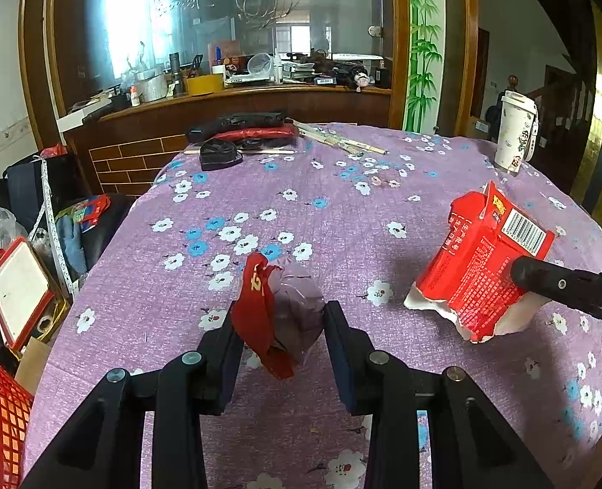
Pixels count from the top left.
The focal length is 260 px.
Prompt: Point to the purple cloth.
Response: (x=330, y=222)

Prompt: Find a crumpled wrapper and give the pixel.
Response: (x=283, y=311)

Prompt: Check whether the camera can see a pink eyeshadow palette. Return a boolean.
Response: false

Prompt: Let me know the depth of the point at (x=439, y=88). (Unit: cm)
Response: 72.5 centimeters

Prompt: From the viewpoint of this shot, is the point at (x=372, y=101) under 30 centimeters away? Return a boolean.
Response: false

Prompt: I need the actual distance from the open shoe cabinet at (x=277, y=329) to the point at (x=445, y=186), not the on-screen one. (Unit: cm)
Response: no open shoe cabinet visible

